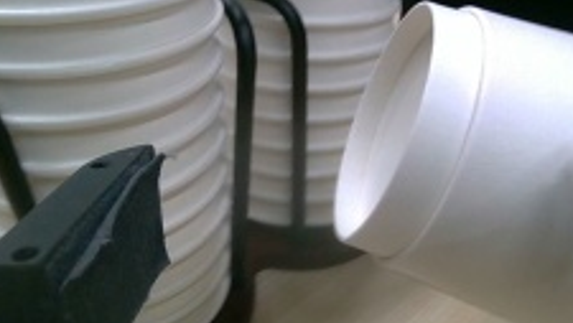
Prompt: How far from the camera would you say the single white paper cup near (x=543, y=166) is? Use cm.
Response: Approx. 11.8 centimetres

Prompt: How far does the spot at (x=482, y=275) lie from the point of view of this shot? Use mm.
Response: Approx. 132 millimetres

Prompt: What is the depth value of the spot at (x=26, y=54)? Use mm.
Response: Approx. 137 millimetres

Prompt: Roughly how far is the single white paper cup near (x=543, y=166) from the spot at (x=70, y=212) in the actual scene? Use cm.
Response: Approx. 9.5 centimetres

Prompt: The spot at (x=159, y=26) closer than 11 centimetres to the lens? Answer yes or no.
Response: No

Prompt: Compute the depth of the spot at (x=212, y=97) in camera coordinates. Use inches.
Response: Approx. 7.2 inches

